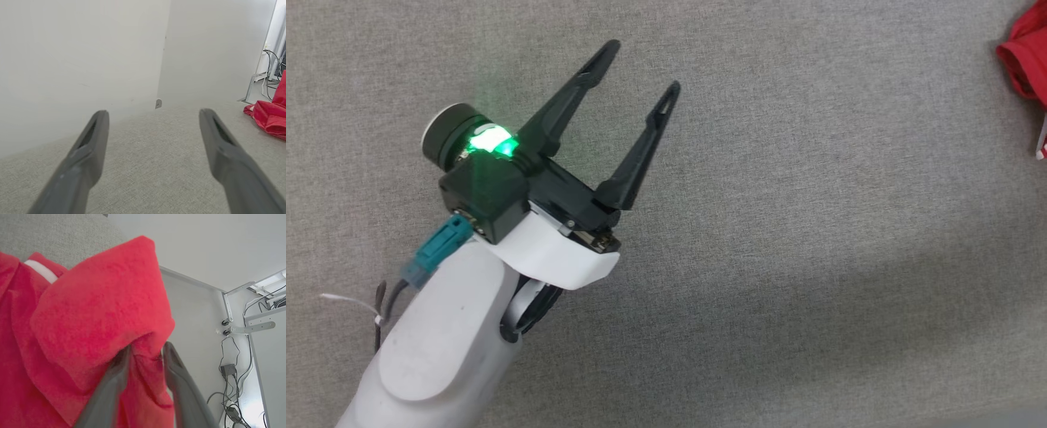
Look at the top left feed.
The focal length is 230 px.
Along the camera's viewing axis, the point at (x=226, y=47) is 97.3 cm out.
A string stretched from the point at (x=138, y=36) to the point at (x=14, y=97) would measure 31.2 cm.
The z-distance from the camera to the point at (x=152, y=194) is 24.6 cm.
